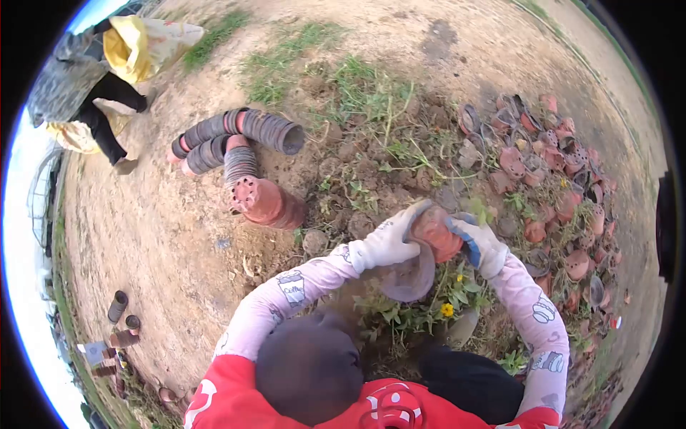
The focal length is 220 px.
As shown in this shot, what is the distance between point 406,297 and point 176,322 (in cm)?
95.5

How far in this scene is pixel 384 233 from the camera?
0.36 m

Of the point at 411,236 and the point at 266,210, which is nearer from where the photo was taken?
the point at 411,236

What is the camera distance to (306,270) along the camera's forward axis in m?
0.35

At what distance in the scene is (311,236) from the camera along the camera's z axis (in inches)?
22.86

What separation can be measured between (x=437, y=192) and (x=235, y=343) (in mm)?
537

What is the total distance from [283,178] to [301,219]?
6.36 inches

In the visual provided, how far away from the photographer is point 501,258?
0.885 feet

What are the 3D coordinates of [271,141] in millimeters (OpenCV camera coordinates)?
(-199, -251, 585)

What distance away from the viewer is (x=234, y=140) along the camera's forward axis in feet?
1.99

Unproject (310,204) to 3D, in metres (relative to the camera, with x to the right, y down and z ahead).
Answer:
(-0.084, -0.065, 0.628)

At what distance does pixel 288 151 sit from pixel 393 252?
46.3 cm

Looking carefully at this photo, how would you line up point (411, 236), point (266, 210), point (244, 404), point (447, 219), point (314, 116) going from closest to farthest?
point (244, 404) → point (447, 219) → point (411, 236) → point (266, 210) → point (314, 116)

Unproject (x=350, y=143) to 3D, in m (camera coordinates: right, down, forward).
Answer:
(0.031, -0.227, 0.565)

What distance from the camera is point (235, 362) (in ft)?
0.59

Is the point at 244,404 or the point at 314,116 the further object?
the point at 314,116

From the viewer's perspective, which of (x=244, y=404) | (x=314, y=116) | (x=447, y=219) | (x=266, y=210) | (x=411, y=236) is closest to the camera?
(x=244, y=404)

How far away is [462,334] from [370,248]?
410mm

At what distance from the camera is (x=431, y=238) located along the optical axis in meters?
0.35

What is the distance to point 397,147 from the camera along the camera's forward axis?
47.5cm

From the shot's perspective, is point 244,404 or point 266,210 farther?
point 266,210

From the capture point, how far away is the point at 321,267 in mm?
349

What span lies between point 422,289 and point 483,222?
0.16 meters
